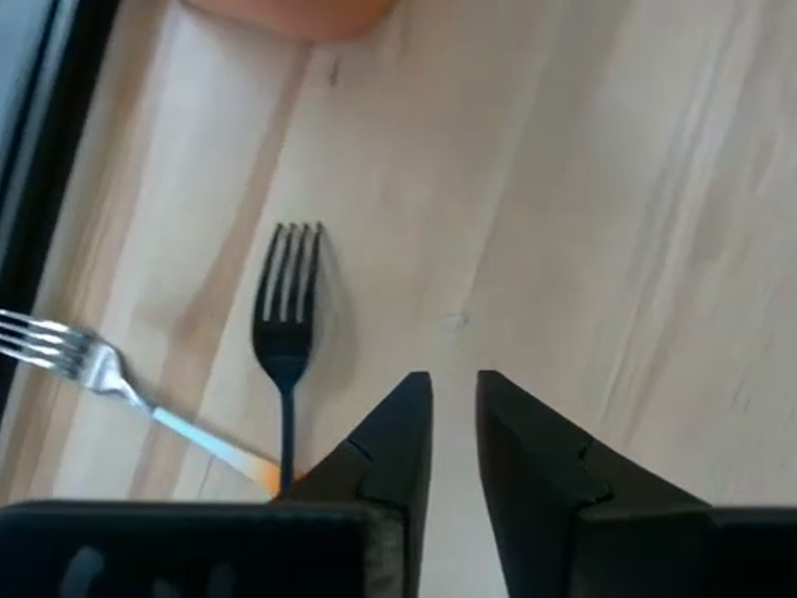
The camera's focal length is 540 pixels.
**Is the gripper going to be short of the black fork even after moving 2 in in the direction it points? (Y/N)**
Y

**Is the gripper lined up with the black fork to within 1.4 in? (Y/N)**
N

